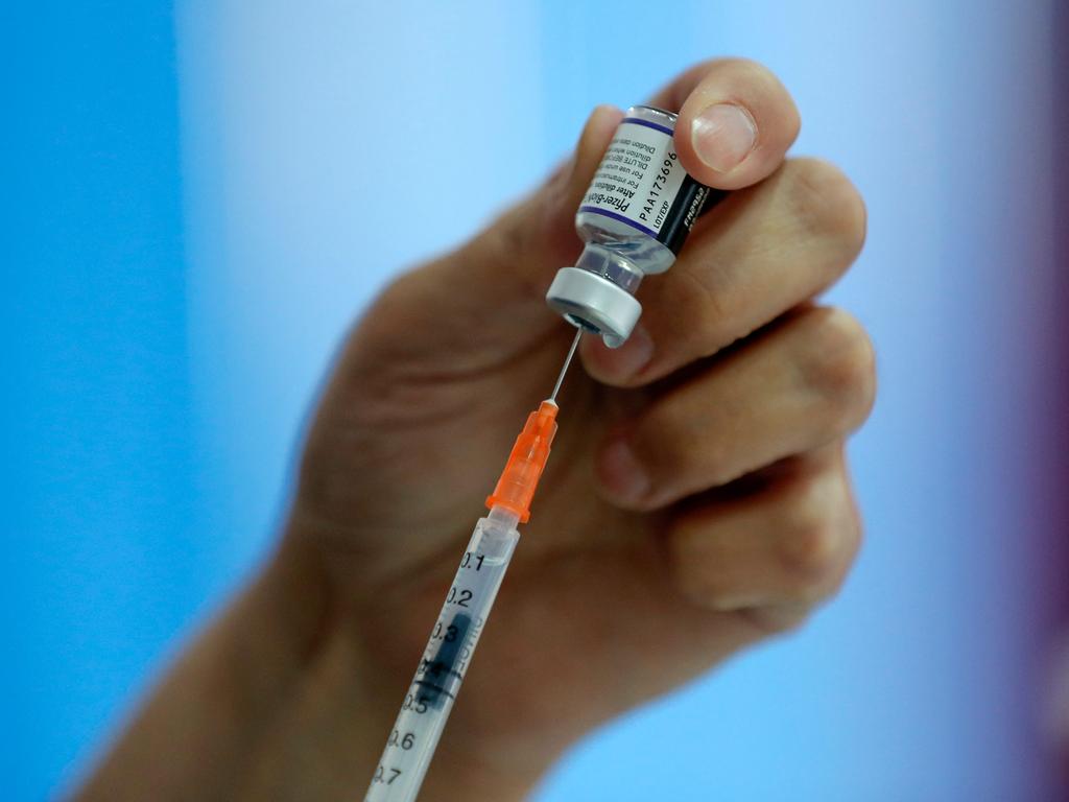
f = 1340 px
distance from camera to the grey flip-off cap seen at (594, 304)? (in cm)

18.4

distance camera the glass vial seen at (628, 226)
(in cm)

18.5

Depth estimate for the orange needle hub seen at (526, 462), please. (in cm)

19.0

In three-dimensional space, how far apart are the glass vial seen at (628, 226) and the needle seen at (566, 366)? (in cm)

2.3

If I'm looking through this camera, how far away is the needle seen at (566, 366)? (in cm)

19.5

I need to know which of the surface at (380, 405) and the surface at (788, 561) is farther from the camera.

surface at (380, 405)

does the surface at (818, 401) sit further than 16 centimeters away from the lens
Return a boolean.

true

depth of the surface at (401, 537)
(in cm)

26.1

